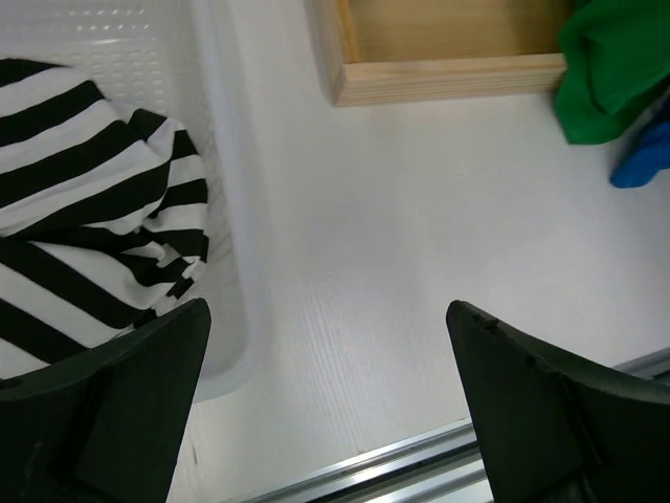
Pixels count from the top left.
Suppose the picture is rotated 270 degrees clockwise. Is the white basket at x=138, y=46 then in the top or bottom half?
Bottom

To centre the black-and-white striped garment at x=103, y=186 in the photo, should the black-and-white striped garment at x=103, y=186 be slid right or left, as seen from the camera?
Right

